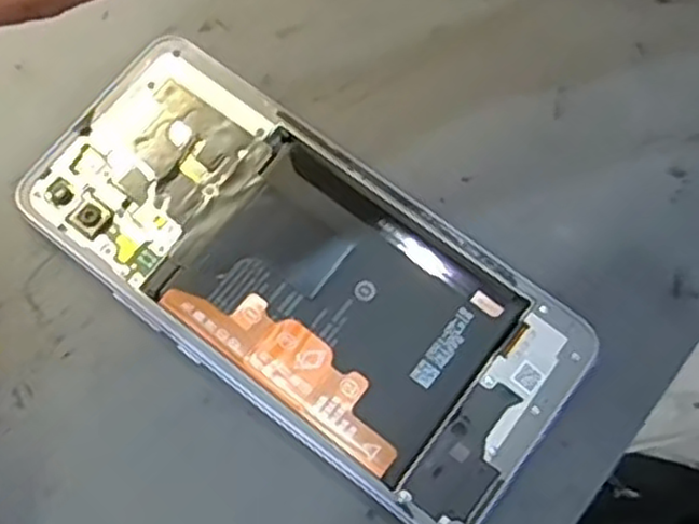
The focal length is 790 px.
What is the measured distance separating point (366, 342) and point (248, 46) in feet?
0.342

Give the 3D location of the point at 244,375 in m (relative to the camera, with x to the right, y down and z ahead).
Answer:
(-0.029, 0.031, 0.212)

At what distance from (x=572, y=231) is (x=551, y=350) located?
0.040 m

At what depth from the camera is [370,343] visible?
0.216 m

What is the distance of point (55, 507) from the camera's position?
0.208 m

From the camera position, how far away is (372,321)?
21.8 cm

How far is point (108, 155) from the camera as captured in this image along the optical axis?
23.0 cm

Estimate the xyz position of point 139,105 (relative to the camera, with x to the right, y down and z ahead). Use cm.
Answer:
(-6.3, -4.7, 23.6)

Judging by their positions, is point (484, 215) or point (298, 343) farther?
point (484, 215)

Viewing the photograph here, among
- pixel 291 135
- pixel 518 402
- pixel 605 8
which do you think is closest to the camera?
pixel 518 402

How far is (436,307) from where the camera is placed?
219 millimetres

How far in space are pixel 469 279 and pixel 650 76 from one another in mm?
92

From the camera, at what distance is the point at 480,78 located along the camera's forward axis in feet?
0.820

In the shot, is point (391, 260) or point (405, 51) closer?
point (391, 260)

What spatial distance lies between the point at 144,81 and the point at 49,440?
11.0cm

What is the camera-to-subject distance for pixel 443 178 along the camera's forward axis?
0.787 feet

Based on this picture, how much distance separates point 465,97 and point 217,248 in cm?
9.1

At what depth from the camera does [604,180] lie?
0.241 meters

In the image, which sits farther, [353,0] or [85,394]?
[353,0]

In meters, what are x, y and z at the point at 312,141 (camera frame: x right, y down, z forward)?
(-0.011, -0.036, 0.234)

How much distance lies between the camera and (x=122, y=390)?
0.218 m

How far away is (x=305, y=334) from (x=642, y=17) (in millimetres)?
151

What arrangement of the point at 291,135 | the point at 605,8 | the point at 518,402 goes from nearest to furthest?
the point at 518,402 < the point at 291,135 < the point at 605,8
